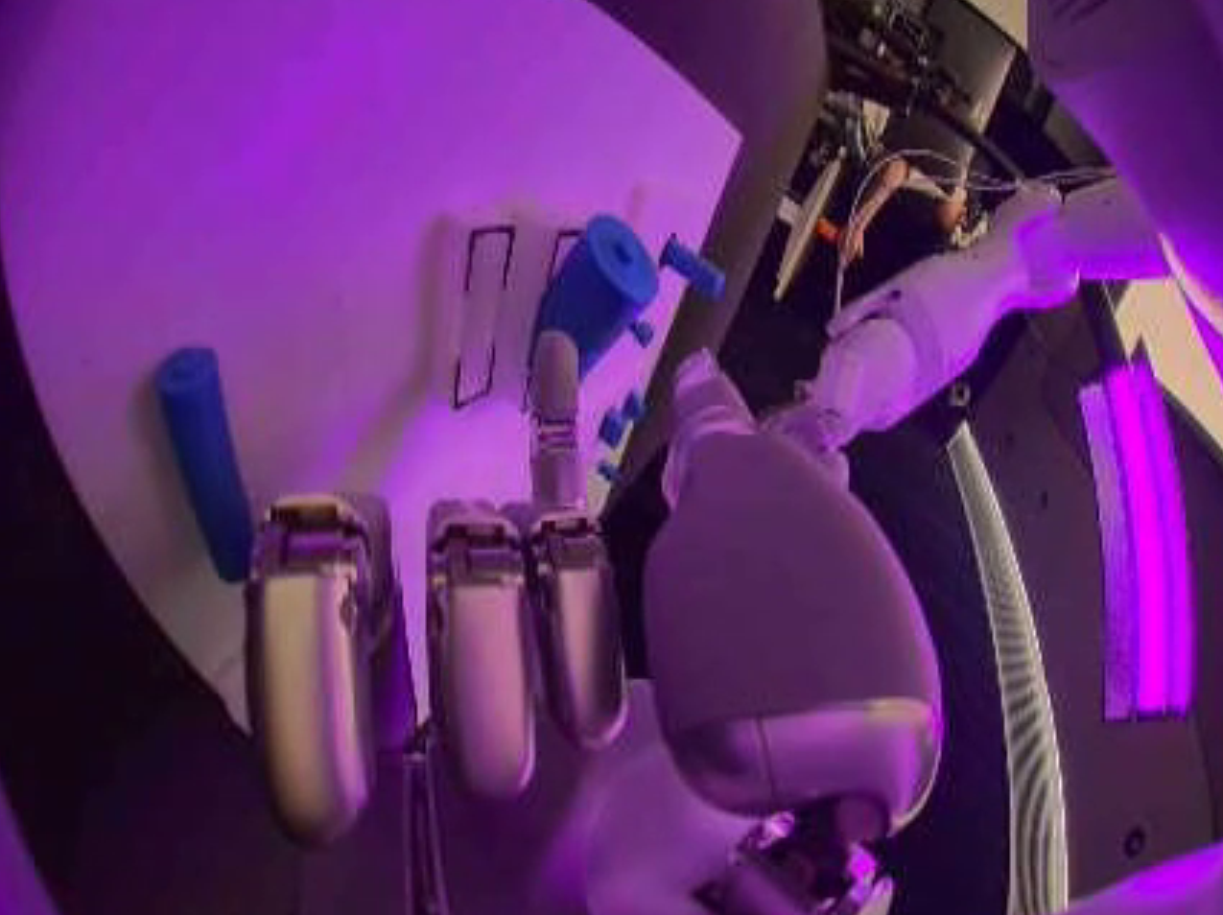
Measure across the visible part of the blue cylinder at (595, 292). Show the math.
Physical size ≈ 2.9 cm
Edge pixels: (563, 263), (629, 323)
Apparent size = √((629 - 563)² + (323 - 263)²) = 89 px
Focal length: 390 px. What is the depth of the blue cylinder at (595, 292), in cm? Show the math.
Distance = focal length × physical size / apparent size = 390 × 2.9 / 89 = 12.7 cm
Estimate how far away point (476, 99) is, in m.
0.086
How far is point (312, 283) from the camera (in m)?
0.074
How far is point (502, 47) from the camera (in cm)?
8.3
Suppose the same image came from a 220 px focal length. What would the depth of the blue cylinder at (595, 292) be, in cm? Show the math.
Distance = focal length × physical size / apparent size = 220 × 2.9 / 89 = 7.2 cm
